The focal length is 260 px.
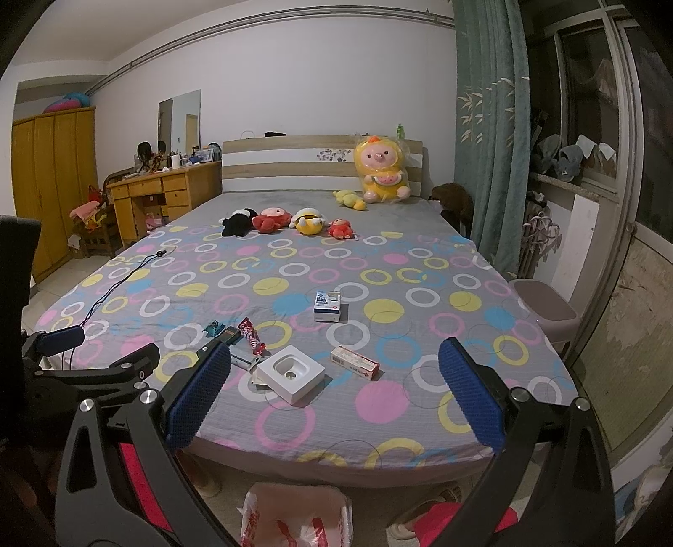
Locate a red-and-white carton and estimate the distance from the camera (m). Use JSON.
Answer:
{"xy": [354, 361], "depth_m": 0.493}

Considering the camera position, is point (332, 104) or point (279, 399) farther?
point (332, 104)

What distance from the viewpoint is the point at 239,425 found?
0.369m

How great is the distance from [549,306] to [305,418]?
0.862m

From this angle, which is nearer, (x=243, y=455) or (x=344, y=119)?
(x=243, y=455)

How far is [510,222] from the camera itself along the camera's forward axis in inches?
42.31

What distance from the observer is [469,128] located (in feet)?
5.156

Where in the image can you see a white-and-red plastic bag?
(297, 516)

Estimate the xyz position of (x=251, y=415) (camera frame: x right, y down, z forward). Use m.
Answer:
(-0.151, 0.256, 0.388)

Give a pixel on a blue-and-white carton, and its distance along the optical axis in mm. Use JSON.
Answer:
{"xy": [327, 306], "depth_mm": 639}

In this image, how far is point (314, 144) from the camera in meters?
1.960

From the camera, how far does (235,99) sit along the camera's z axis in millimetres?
1857

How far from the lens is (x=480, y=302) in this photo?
0.700 m

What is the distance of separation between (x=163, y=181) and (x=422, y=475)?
2.422 meters

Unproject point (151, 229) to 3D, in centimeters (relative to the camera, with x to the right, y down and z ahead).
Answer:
(-187.3, -41.5, 209.1)

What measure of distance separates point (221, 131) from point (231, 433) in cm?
245.4

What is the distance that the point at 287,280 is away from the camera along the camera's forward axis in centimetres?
82.9

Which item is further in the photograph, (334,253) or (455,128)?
(455,128)

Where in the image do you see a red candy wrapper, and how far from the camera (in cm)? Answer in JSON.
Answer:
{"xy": [251, 340], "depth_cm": 53.9}

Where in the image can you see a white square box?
(291, 373)

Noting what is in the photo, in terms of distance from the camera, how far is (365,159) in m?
1.754

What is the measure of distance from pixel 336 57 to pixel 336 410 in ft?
7.855
